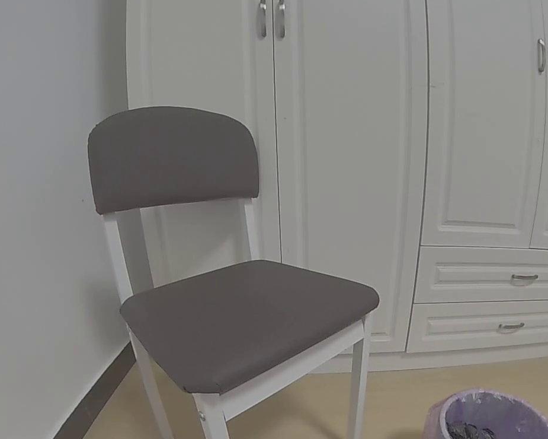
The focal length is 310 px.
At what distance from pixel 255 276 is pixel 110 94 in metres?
0.968

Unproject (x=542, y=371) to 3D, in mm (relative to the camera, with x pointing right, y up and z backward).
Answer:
(1000, -492, -784)

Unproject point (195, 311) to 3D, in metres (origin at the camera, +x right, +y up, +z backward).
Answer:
(-0.130, -0.144, -0.479)

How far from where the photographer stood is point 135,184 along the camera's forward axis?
58.8 cm

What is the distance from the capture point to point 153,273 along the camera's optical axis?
90.1 cm

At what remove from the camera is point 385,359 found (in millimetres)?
904

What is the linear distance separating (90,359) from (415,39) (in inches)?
51.35

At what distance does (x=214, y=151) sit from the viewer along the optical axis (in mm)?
710

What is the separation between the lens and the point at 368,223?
0.836 meters

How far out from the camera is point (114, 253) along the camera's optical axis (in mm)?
585

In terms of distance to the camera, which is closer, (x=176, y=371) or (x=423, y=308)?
(x=176, y=371)

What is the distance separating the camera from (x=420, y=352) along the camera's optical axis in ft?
2.894

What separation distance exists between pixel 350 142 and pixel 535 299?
2.726 feet

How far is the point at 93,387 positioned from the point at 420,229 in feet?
3.605

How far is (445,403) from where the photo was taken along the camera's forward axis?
1.477ft

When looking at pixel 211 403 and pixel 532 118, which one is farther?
pixel 532 118

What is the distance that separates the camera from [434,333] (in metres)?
0.870

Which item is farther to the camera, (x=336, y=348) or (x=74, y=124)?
(x=74, y=124)

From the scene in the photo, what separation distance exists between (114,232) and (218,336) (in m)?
0.341

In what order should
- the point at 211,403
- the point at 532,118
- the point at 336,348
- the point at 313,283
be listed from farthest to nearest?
the point at 532,118 > the point at 313,283 > the point at 336,348 > the point at 211,403

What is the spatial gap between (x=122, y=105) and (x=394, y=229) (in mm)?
1135

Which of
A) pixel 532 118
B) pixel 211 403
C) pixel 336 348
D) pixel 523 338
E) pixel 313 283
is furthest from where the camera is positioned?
pixel 523 338

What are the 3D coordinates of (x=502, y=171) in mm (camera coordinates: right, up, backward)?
(657, 178, -781)
